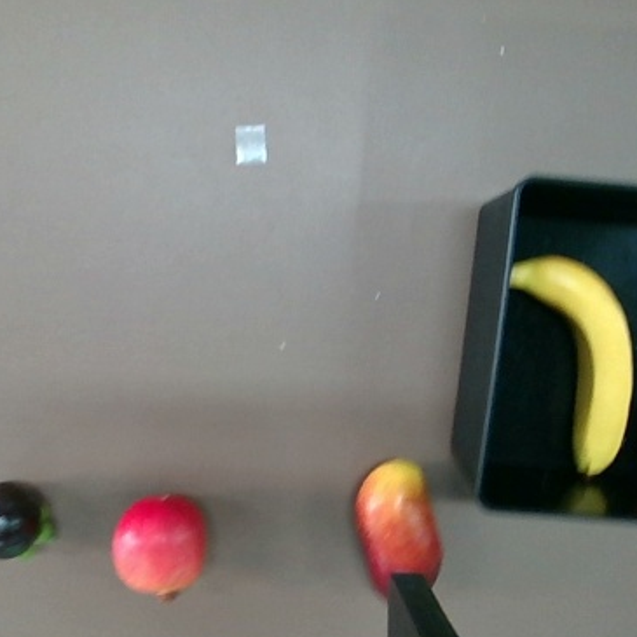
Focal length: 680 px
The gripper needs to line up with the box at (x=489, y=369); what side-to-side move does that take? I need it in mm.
191 mm right

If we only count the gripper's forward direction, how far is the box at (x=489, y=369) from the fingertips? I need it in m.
approx. 0.321 m

